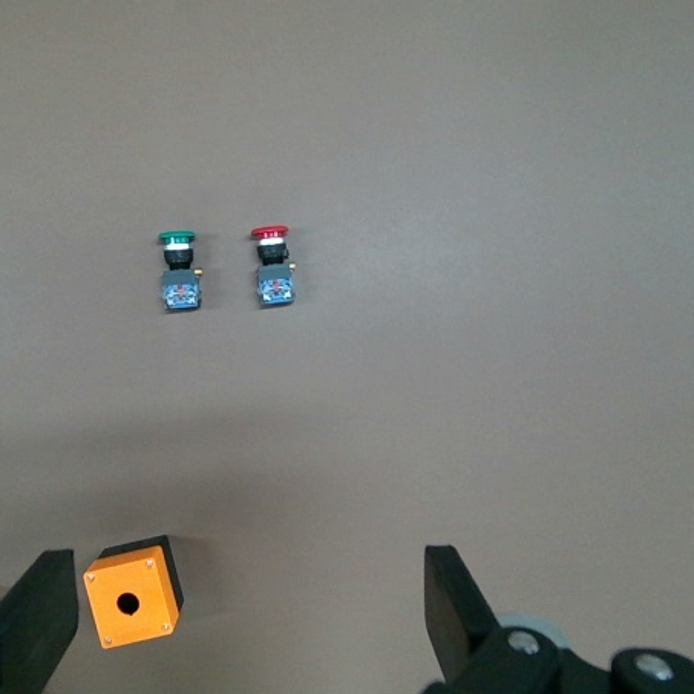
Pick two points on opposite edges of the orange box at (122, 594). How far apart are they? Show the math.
Real size: about 8.7 cm
Edge pixels: (90, 603), (178, 581)
Size in the image = sqrt((178 - 90)^2 + (603 - 581)^2) = 91 px
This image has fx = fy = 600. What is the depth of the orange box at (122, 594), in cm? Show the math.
Distance from the camera = focal length * real size / size in the image = 600 * 8.7 / 91 = 57.4 cm
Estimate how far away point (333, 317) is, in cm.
62.5
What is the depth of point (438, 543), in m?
0.64
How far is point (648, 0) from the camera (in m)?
0.60
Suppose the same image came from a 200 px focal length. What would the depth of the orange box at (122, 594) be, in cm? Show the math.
Distance from the camera = focal length * real size / size in the image = 200 * 8.7 / 91 = 19.1 cm
